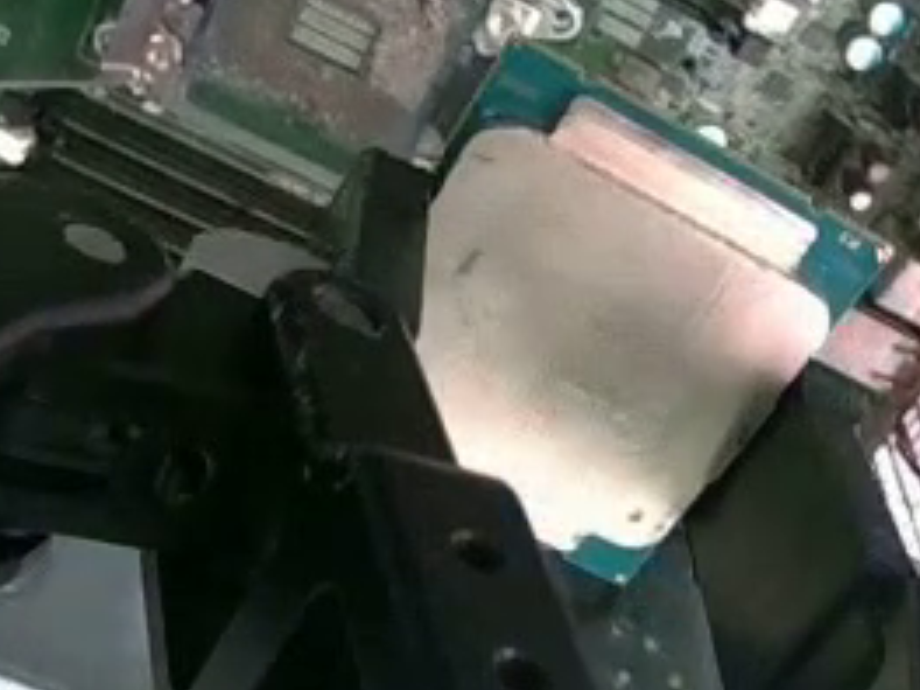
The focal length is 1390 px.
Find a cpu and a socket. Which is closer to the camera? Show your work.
Cpu: at (606, 320), depth ≈ 14.6 cm
Socket: at (334, 5), depth ≈ 32.9 cm
Comparison: 14.6 < 32.9
Answer: cpu
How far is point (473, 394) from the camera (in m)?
0.15
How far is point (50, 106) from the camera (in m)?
0.34
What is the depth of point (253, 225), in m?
0.36
